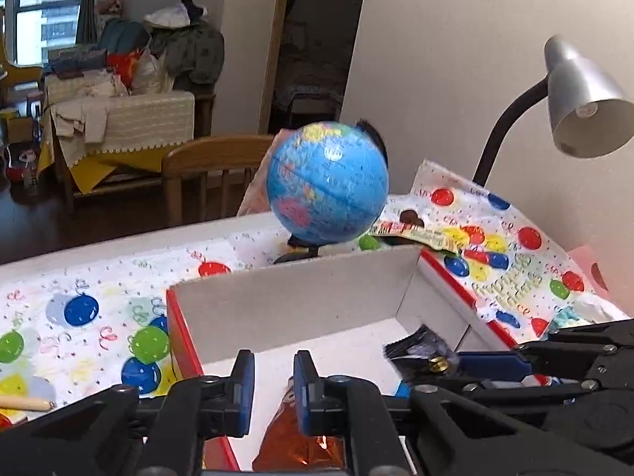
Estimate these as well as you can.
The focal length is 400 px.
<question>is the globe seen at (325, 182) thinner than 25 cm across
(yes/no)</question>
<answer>yes</answer>
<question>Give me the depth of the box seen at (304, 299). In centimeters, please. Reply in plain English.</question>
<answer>39.4 cm from the camera.</answer>
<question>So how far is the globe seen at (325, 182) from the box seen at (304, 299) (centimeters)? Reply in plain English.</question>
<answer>Just about 11.7 cm.</answer>
